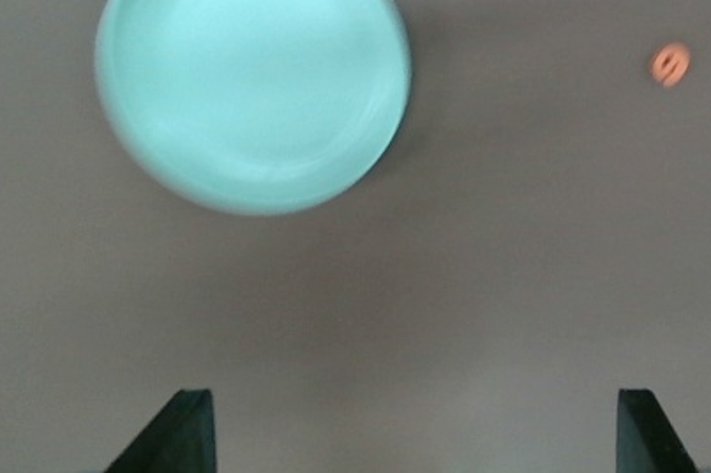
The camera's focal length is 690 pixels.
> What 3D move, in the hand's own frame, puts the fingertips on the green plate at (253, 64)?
left: 13.2 centimeters, then up: 9.1 centimeters, then forward: 31.1 centimeters
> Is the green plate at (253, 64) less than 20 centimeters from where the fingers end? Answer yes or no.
no
